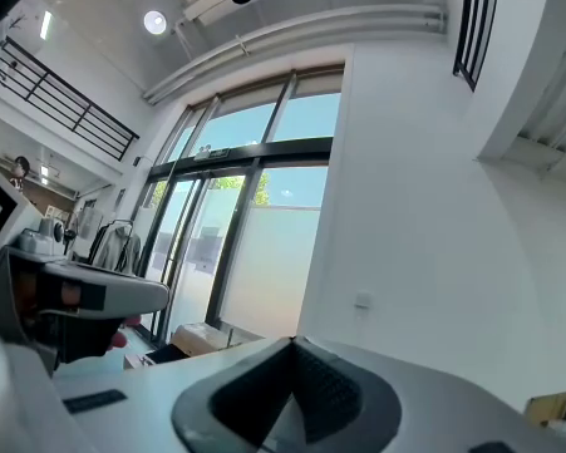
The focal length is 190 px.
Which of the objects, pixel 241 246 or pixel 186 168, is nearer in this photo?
pixel 241 246

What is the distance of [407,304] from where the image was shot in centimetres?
89.0

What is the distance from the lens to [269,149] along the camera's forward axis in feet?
6.942

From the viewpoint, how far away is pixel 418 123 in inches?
49.36

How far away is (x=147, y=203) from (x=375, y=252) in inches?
146.26

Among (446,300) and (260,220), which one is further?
(260,220)

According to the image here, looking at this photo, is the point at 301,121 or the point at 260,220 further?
the point at 301,121

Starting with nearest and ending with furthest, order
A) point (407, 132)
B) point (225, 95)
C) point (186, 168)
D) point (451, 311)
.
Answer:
point (451, 311)
point (407, 132)
point (186, 168)
point (225, 95)

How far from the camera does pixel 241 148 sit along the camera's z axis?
2.330 m

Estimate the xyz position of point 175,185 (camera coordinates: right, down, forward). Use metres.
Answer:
(-1.728, -0.685, 2.839)

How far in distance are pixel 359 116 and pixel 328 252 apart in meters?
1.260

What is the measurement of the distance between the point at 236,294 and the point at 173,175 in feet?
7.733

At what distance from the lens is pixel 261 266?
5.494 ft

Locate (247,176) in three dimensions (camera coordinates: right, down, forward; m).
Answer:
(-0.403, -0.577, 2.146)

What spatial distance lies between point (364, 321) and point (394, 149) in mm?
1240

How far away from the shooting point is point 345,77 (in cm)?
181.0

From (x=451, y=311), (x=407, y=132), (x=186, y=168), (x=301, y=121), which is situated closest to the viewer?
(x=451, y=311)

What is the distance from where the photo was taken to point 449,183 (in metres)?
1.013

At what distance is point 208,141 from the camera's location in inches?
114.23

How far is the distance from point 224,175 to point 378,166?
1.859m

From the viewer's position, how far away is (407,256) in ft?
3.234

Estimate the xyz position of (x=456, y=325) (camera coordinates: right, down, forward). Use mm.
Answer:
(966, 535, 724)

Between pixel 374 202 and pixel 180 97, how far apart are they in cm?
469.2
